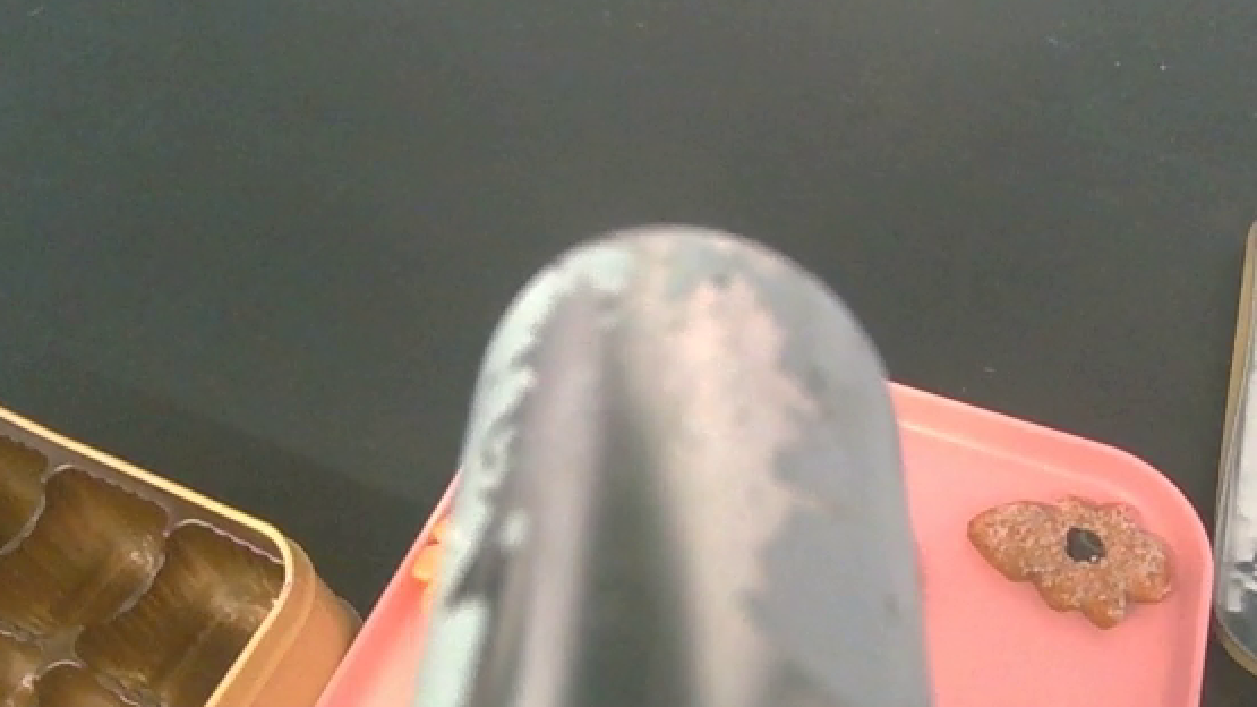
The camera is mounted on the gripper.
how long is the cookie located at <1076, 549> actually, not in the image Probably 0.051 m.
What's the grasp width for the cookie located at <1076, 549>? Roughly 0.033 m.
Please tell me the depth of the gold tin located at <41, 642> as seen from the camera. Looks like 0.244 m.
